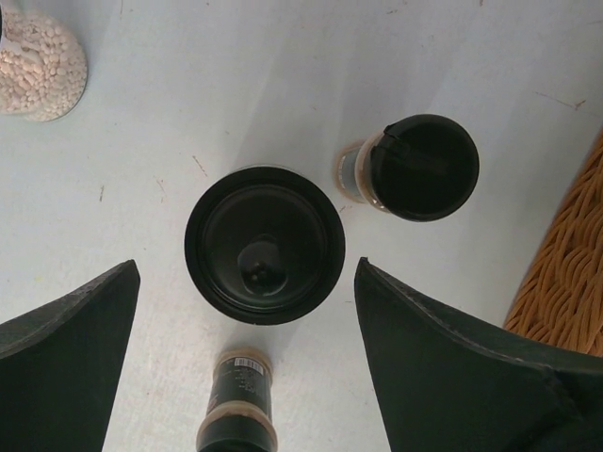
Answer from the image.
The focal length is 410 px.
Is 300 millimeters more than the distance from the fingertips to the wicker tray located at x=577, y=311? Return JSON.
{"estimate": true}

